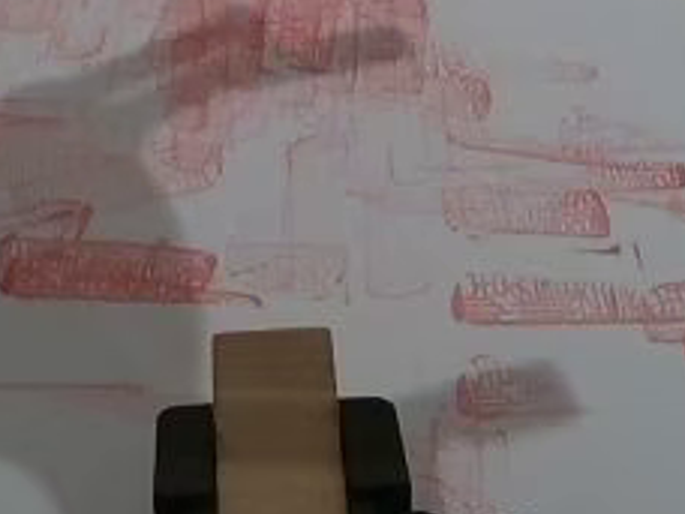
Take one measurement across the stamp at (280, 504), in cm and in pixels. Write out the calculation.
Real size ≈ 1.7 cm
Opposite edges: (218, 507), (347, 501)
Size in the image = √((347 − 218)² + (507 − 501)²) = 129 px
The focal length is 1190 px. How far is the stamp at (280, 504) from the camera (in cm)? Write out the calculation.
Depth = focal length × real size / size in the image = 1190 × 1.7 / 129 = 15.7 cm
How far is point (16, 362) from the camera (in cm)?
20.9
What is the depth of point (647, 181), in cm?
23.0
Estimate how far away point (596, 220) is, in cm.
22.5
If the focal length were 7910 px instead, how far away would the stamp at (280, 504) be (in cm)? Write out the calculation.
Depth = focal length × real size / size in the image = 7910 × 1.7 / 129 = 104.2 cm
